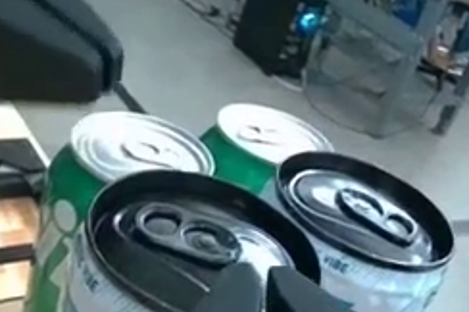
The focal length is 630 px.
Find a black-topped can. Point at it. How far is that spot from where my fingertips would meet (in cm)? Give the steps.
Where the fingertips would meet: pixel (276, 298), depth ≈ 10.9 cm
Black-topped can: pixel (379, 232), depth ≈ 16.8 cm
Ahead = object depth - fingertip depth = 16.8 - 10.9 = 5.9 cm
Right of the fingertips ≈ 3.4 cm
Down from the fingertips ≈ -0.8 cm
Distance = √(ahead² + right² + down²) = √(5.9² + 3.4² + (-0.8)²) = 6.9 cm
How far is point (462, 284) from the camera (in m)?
2.31
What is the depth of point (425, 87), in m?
3.62
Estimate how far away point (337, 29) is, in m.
3.54
